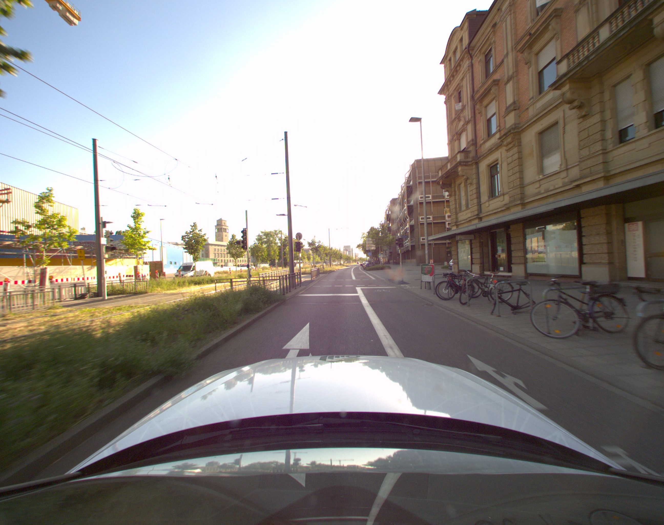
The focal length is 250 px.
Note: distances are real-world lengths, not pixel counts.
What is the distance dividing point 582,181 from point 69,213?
88335 millimetres

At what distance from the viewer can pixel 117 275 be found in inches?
1037

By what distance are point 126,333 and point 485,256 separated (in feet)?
64.3

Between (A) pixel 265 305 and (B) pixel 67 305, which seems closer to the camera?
(A) pixel 265 305

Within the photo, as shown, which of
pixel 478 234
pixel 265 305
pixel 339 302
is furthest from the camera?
pixel 478 234

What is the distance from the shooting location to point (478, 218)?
1788 cm

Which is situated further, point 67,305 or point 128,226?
point 128,226

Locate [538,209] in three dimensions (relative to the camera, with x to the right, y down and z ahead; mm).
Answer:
(8609, -2162, 10603)

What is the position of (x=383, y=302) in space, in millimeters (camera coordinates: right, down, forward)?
(1749, 1517, 9280)

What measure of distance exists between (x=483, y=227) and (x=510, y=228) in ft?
4.59

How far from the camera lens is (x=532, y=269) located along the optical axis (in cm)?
1327

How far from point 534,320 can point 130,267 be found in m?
39.4

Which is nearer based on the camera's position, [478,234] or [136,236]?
[478,234]

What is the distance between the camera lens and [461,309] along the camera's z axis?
7356 millimetres

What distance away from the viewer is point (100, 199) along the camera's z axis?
15820 millimetres

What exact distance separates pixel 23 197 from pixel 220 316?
70615mm

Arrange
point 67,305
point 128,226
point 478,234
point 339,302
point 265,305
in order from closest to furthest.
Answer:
point 265,305 < point 339,302 < point 67,305 < point 478,234 < point 128,226

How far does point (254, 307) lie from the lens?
750 cm

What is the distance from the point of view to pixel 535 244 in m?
13.1

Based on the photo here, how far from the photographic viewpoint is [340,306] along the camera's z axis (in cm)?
853

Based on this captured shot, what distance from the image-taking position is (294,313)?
749 centimetres

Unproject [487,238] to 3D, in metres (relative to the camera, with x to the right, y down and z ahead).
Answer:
(10.71, -1.60, 17.68)

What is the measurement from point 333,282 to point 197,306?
1225cm
